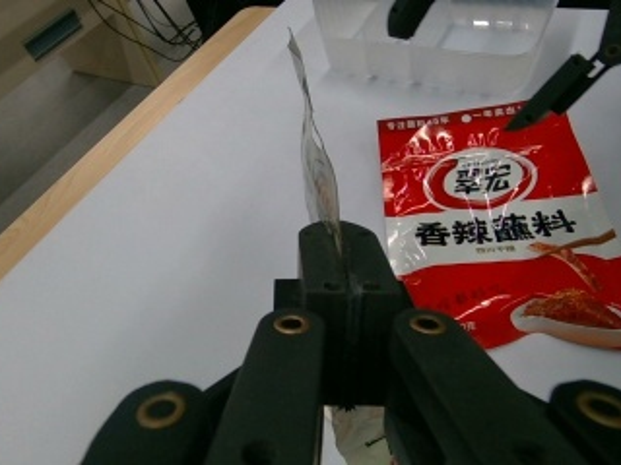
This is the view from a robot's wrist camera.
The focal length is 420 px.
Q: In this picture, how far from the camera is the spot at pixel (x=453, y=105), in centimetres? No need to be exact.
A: around 43 cm
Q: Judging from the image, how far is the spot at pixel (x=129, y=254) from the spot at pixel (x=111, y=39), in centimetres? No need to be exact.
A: around 157 cm
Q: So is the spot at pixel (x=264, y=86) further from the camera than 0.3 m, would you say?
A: yes
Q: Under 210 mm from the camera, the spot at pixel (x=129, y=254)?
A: no
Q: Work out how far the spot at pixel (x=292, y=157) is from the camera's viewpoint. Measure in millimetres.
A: around 425 mm
